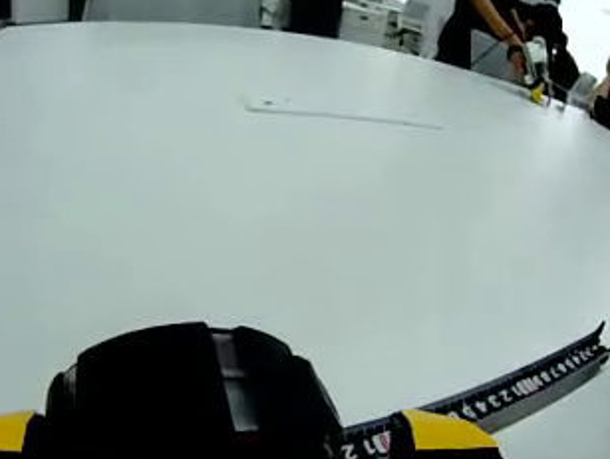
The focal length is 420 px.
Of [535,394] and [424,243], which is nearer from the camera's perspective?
[535,394]

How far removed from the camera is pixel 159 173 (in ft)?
1.042

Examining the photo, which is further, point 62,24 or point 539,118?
point 539,118

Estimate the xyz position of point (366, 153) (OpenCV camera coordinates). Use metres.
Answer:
(0.067, -0.080, 0.445)

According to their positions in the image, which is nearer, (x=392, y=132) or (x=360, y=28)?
(x=392, y=132)

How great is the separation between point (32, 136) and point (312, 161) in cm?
26.8

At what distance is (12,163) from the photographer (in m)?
0.283

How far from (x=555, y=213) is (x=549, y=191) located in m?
0.072

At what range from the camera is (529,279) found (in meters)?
0.321

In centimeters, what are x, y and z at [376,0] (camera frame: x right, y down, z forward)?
(109.2, -312.0, 516.8)

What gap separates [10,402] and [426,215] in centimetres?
33.4

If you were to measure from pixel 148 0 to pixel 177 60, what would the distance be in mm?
456

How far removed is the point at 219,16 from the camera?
0.990m

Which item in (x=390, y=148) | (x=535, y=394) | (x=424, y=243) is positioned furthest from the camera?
(x=390, y=148)

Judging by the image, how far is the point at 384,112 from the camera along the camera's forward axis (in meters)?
0.596

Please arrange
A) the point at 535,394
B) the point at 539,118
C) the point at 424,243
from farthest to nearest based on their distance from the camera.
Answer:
the point at 539,118 → the point at 424,243 → the point at 535,394

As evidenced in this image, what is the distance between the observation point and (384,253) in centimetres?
30.0

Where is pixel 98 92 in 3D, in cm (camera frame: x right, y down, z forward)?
(-24.2, -16.6, 44.1)

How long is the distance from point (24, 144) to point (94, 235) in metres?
0.160

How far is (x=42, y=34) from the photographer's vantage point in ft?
2.198

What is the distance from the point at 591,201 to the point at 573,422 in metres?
0.464

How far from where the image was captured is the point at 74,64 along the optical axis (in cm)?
52.1

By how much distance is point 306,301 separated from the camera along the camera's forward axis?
0.242 metres
